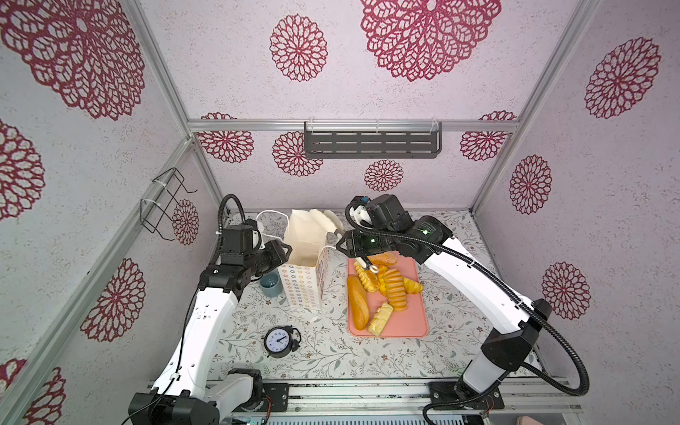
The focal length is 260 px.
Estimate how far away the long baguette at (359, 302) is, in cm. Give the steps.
Edges: (354, 274), (364, 329)
Physical span ≈ 19.3 cm
Span in pixels = √((364 - 354)² + (329 - 274)²) = 56 px
Distance from the camera = focal length × physical span / span in pixels = 260 × 19.3 / 56 = 89.6 cm
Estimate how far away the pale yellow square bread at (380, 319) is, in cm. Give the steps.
Edges: (372, 334), (388, 304)
Physical span ≈ 11.1 cm
Span in pixels = √((388 - 372)² + (334 - 304)²) = 34 px
Distance from the camera = focal length × physical span / span in pixels = 260 × 11.1 / 34 = 84.9 cm
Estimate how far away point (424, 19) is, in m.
0.73
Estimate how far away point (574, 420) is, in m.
0.72
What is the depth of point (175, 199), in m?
0.83
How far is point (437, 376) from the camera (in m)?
0.80
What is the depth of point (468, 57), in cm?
80.2
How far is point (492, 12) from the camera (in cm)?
72.3
